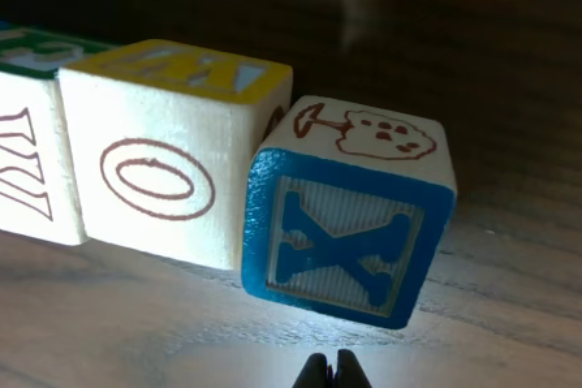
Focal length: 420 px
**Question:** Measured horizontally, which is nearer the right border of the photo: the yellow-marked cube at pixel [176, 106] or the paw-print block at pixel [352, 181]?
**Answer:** The paw-print block.

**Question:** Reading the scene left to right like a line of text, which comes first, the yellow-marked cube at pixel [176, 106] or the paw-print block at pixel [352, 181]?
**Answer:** The yellow-marked cube.

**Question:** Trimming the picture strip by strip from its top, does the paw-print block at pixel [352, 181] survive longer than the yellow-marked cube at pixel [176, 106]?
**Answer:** Yes.

